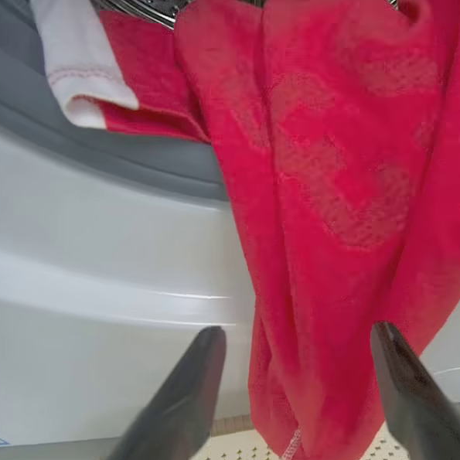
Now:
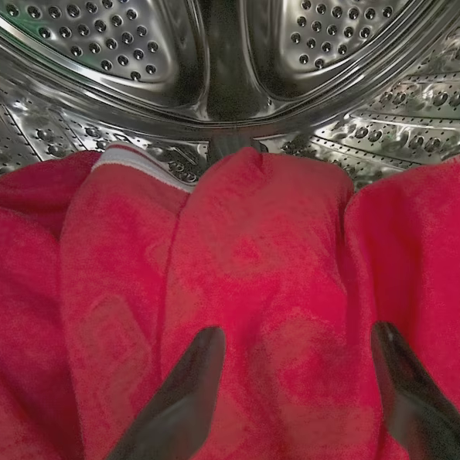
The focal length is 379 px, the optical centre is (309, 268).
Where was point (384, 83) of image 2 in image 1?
out of view
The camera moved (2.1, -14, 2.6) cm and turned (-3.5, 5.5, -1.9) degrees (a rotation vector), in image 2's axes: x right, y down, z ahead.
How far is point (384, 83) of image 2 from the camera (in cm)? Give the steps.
In image 1: out of view, so can't triangulate
Depth ~ 35.3 cm
